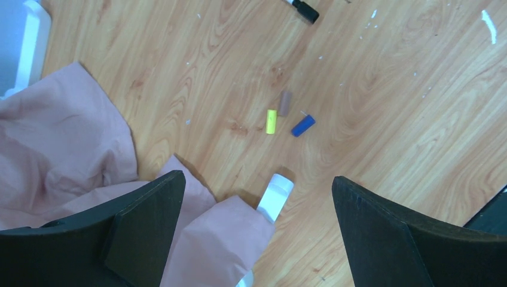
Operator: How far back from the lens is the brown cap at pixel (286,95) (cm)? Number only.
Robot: 31.8
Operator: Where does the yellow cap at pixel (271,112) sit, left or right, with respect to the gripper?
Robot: right
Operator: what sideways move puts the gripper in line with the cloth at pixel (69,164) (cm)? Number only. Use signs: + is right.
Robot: -30.8
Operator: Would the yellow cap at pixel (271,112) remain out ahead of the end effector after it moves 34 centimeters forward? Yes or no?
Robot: No
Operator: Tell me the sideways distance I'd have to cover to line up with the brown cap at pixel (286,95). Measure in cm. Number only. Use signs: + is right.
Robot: 3.2
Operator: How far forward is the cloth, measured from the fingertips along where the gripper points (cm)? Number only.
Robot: 15.6
